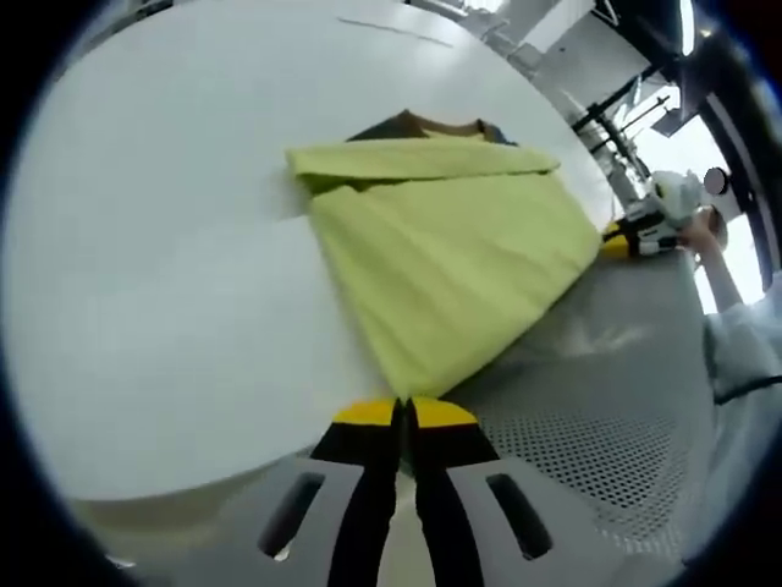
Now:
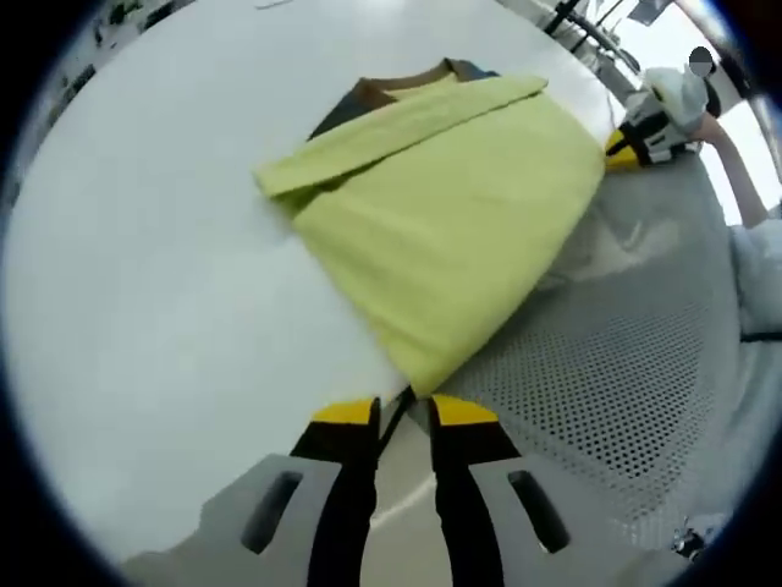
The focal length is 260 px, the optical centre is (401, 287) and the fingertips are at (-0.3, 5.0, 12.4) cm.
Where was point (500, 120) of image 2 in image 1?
[513, 184]
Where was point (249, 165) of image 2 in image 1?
[283, 146]
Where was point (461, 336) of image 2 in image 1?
[449, 362]
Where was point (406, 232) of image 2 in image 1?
[415, 250]
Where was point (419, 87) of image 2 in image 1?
[452, 135]
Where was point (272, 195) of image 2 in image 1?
[300, 172]
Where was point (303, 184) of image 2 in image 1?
[332, 173]
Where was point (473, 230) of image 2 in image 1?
[475, 268]
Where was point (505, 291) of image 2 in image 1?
[494, 332]
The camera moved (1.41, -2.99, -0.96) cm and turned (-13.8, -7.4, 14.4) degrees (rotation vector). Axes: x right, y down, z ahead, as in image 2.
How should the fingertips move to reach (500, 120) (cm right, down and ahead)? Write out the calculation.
Same point in image 1: (513, 184)
Lens distortion: too large to triangulate
Estimated depth: about 20.0 cm
Right of the camera: about 9.6 cm
Down from the camera: about -16.1 cm
From the fingertips = (right, down, depth) - fingertips = (9.6, -16.1, 20.0) - (-0.3, 5.0, 12.4) = (9.9, -21.1, 7.6) cm
Is that point where the fingertips would close? no
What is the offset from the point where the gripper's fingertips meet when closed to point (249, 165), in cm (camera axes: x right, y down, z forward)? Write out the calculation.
Same point in image 1: (283, 146)
Lens distortion: significant, but it mostly cancels in the depth
Corrected for the turn = (283, 146) rotated by (13.8, 7.4, -14.4) degrees = (264, 100)
Disparity in y = 100 - 165 = -65 px
Pixels from centre = 100 - 287 = -187 px
Depth = (focal length * move down - pixels from centre * move ahead) / disparity = (260 * (-2.99) - (-187) * (-0.96)) / (-65) = (-777.4 - 179.52) / (-65) = -956.92 / (-65) = 14.7 cm
Right of the camera: about -10.8 cm
Down from the camera: about -8.7 cm
From the fingertips = (right, down, depth) - fingertips = (-10.8, -8.7, 14.7) - (-0.3, 5.0, 12.4) = (-10.5, -13.7, 2.3) cm
Is that point where the fingertips would close? no
